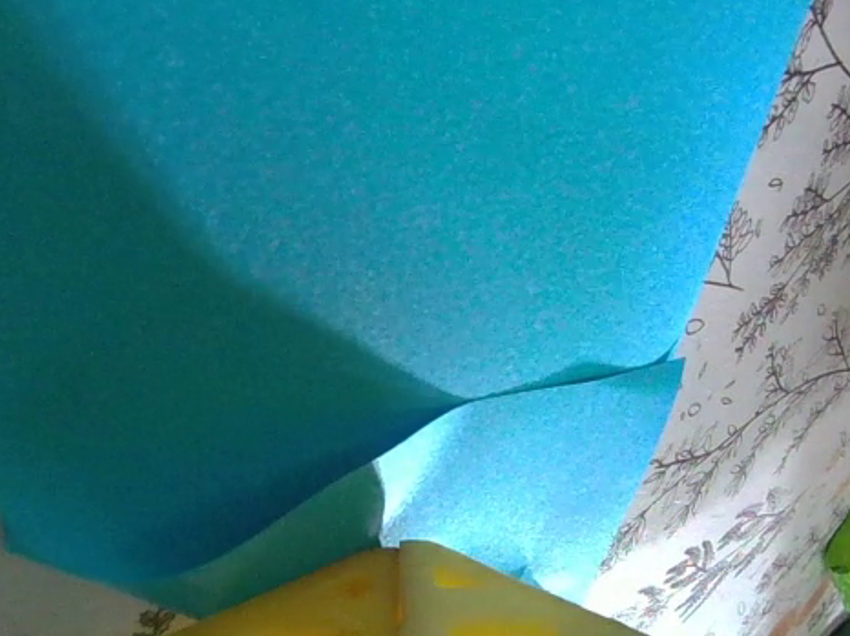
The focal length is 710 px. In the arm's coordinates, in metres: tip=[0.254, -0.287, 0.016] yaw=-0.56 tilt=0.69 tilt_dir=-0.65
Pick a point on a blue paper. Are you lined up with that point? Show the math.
Blue paper: at (316, 168)
Going straight down, the gripper lands at: (391, 572)
Offset right in the image ≈ -0.008 m
Offset up in the image ≈ 0.056 m
Image right, in the arm's axes = (cos(yaw), sin(yaw)) = (cos(-0.56), sin(-0.56)) = (0.847, -0.531)
Image up, in the arm's axes = (-sin(yaw), cos(yaw)) = (0.531, 0.847)
Move = offset right × image right + offset up × image up = -0.008 × (0.847, -0.531) + 0.056 × (0.531, 0.847) = (0.023, 0.052) m
Goal = tip + move = (0.254, -0.287) + (0.023, 0.052) = (0.277, -0.235) m
Distance to move = √(0.023² + 0.052²) = 0.057 m
Lined up (within 0.02 m)? 0.057 ≥ 0.02, so no
